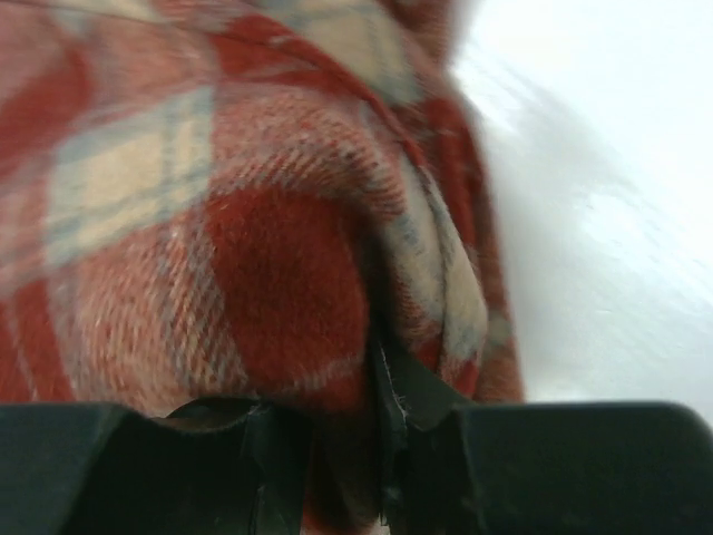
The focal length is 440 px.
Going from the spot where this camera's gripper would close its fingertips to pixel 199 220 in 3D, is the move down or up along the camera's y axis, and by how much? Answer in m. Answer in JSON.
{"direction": "up", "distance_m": 0.028}

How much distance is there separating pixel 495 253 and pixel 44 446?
0.546 feet

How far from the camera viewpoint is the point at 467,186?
0.563 ft

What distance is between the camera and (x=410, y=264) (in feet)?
0.383

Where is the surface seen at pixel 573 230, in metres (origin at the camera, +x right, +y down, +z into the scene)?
(0.081, -0.013, 0.166)

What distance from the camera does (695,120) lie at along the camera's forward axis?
14.6 cm

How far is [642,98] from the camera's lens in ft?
0.492

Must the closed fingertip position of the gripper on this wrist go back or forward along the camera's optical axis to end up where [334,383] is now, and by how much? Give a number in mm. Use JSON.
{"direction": "back", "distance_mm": 52}

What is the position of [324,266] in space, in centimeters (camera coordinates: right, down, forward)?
(-0.8, 0.1, 9.9)

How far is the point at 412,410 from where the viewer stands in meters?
0.072

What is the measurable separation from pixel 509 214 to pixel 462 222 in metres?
0.022

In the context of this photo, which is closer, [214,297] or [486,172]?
[214,297]

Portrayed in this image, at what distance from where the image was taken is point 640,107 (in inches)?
5.93

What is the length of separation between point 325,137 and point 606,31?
0.385ft

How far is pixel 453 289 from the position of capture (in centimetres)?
13.0

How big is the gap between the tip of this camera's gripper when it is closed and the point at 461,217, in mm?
60

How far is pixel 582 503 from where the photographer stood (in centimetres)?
2.9

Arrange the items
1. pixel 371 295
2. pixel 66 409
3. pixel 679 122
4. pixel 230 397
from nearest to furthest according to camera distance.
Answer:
1. pixel 66 409
2. pixel 230 397
3. pixel 371 295
4. pixel 679 122

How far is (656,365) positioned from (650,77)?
10.3 cm

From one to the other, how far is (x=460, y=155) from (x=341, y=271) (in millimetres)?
91

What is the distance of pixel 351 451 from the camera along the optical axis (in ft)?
0.335

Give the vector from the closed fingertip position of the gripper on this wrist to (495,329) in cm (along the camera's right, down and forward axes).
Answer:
(6.0, 0.7, 2.9)

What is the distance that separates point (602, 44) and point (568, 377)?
0.408 feet

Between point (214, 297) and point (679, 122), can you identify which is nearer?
point (214, 297)

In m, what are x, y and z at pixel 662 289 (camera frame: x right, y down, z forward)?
(0.110, 0.009, 0.158)

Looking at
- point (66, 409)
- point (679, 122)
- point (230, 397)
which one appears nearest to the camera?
point (66, 409)

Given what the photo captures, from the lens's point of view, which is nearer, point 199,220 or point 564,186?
point 199,220
